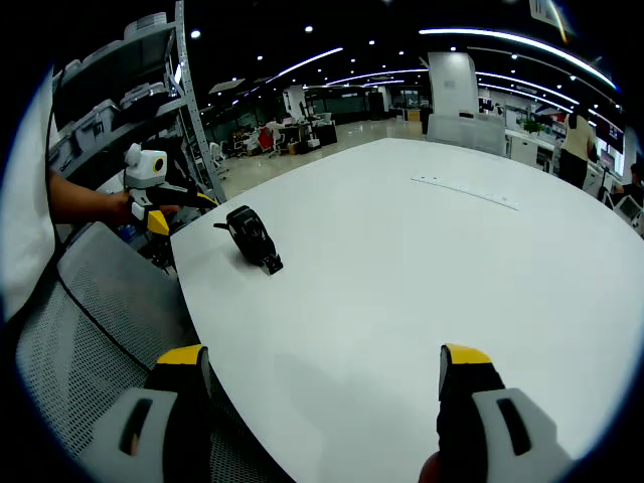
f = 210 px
distance from camera to the surface at (251, 152) (millimetres)? 5108
Which sits further from the lens, the surface at (251, 395) or the surface at (355, 156)? surface at (355, 156)
When you look at this photo, can you tell me which of the two, the surface at (205, 167) or the surface at (218, 234), is positioned farther away from the camera that took it? surface at (205, 167)
Distance from camera: which is greater, the surface at (358, 394) or the surface at (359, 222)? surface at (359, 222)
Distance from the surface at (251, 152) to the surface at (355, 156) (millimetres)? 5321
